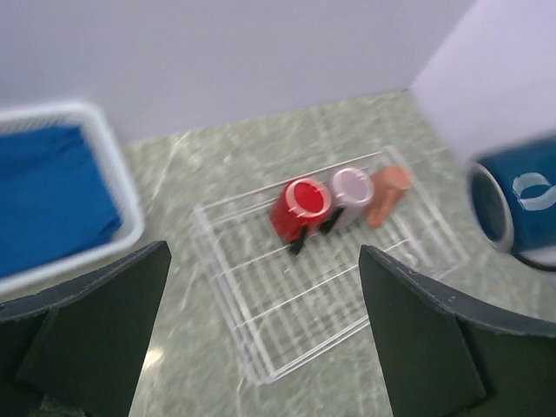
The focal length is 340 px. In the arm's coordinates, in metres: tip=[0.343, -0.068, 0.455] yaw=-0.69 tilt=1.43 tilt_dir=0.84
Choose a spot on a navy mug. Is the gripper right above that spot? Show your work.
Navy mug: at (510, 182)
Going straight down, the gripper lands at: (195, 366)
Offset right in the picture ≈ 0.171 m
Offset up in the picture ≈ 0.075 m
Picture right, in the arm's axes = (cos(yaw), sin(yaw)) = (cos(-0.69), sin(-0.69)) = (0.771, -0.637)
Picture up, in the arm's axes = (-sin(yaw), cos(yaw)) = (0.637, 0.771)
Move = offset right · picture right + offset up · picture up = 0.171 · (0.771, -0.637) + 0.075 · (0.637, 0.771) = (0.180, -0.051) m
Target = tip + move = (0.343, -0.068) + (0.180, -0.051) = (0.523, -0.119) m
Length of the move = √(0.180² + (-0.051)²) = 0.187 m
Lined up (within 0.02 m)? 0.187 ≥ 0.02, so no
